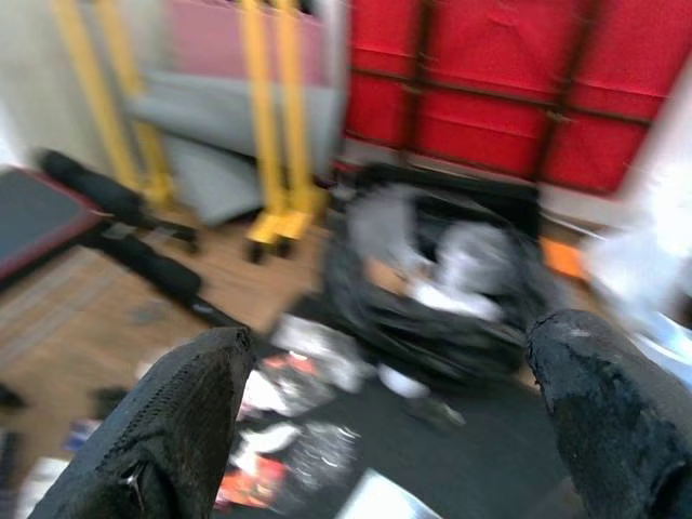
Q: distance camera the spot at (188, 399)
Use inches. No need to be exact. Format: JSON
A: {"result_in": 3}
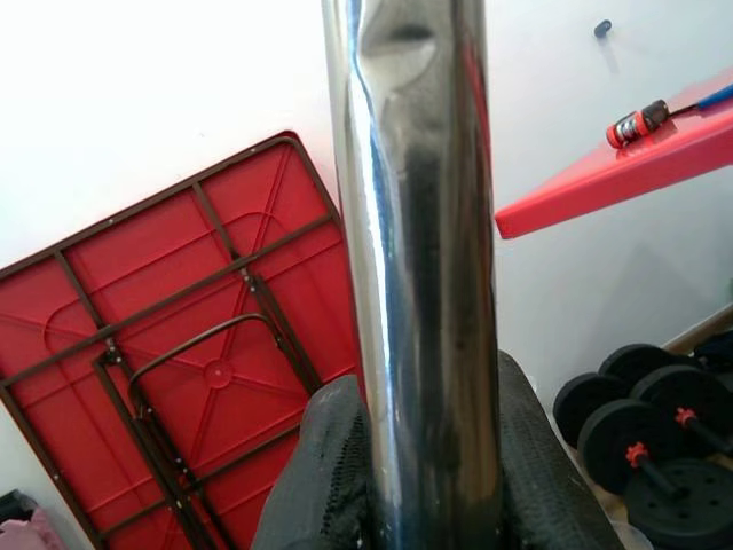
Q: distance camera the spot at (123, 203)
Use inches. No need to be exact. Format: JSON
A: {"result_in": 42}
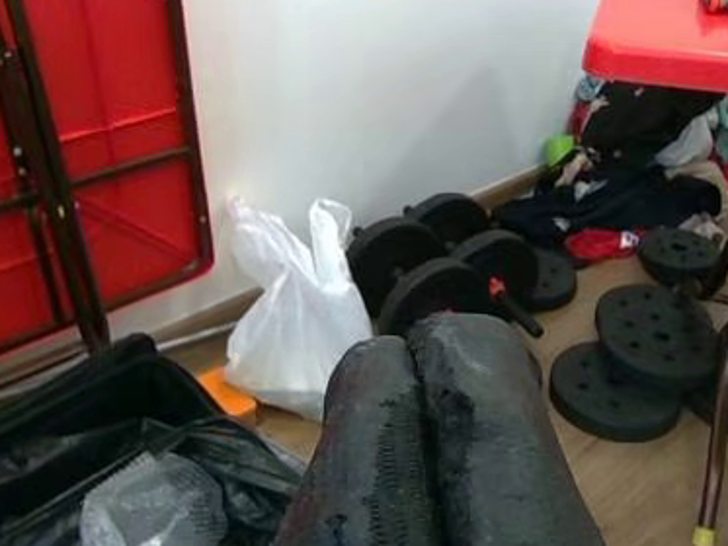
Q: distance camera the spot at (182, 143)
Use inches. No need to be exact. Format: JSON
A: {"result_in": 46}
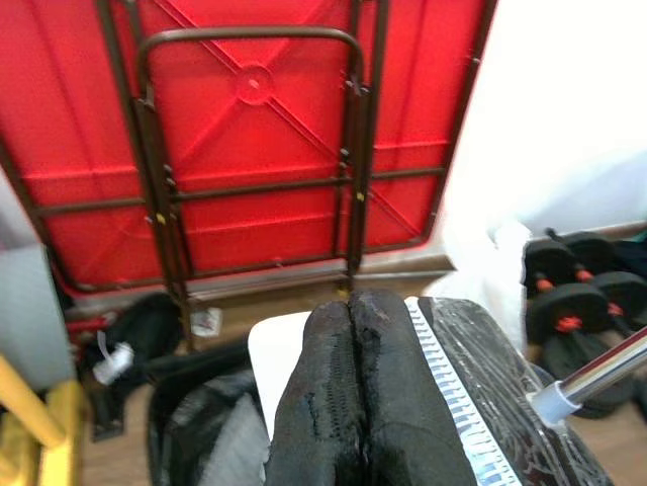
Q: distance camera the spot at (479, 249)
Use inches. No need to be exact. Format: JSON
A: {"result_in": 39}
